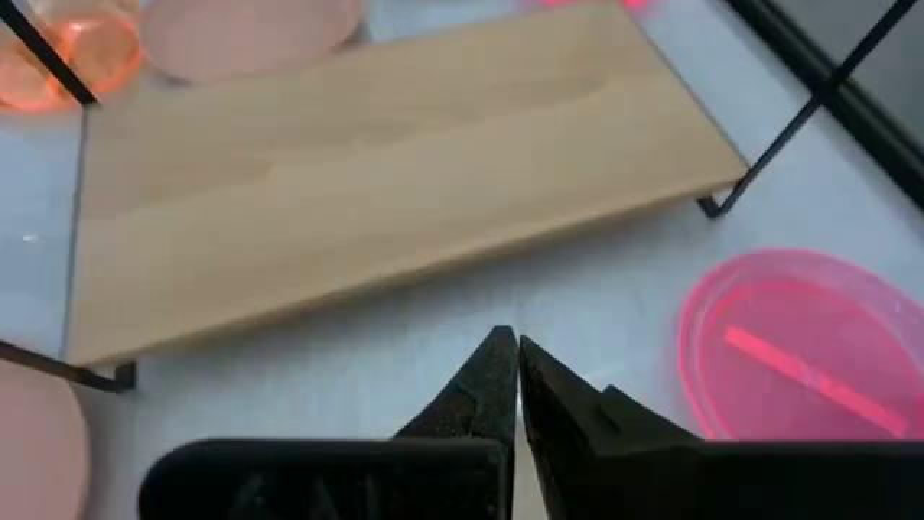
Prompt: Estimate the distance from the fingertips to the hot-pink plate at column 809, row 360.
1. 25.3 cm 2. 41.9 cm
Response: 1

